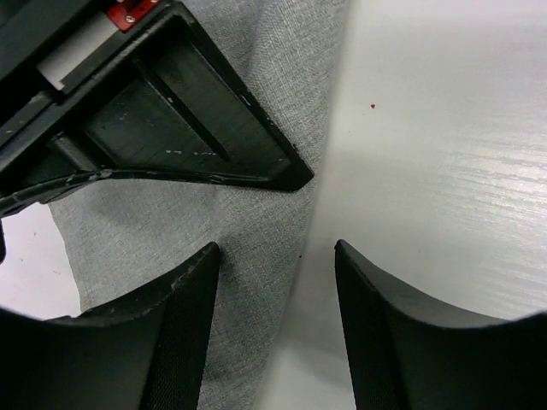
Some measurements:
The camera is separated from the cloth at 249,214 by 0.160 m.
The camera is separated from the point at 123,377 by 0.061 m.
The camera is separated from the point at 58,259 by 0.259 m.
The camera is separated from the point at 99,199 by 0.231 m.
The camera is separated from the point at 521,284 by 0.121 m.
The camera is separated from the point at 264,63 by 0.162 m.
